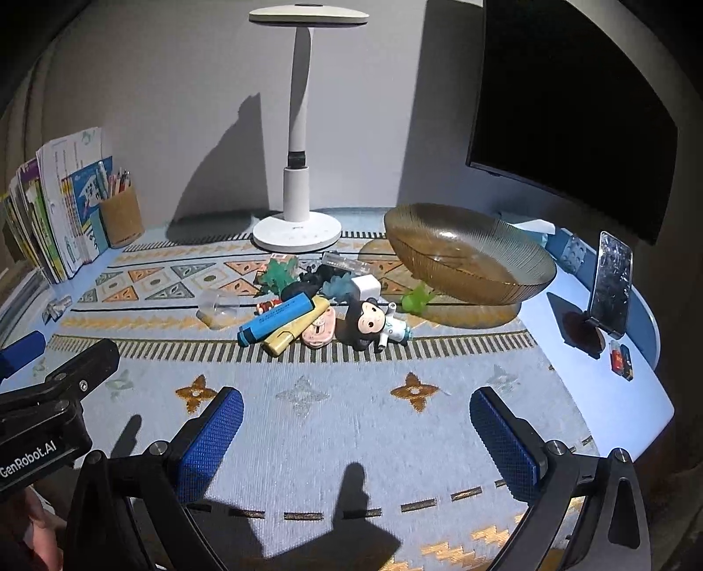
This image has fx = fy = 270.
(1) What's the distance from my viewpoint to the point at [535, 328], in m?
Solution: 0.311 metres
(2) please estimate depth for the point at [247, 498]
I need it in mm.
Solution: 144 millimetres
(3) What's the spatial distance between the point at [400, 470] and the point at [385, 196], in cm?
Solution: 50.3 centimetres
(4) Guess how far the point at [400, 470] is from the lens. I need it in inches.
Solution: 6.8 inches
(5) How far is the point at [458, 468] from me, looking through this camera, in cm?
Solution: 17.3 centimetres
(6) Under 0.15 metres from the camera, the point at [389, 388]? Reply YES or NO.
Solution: NO
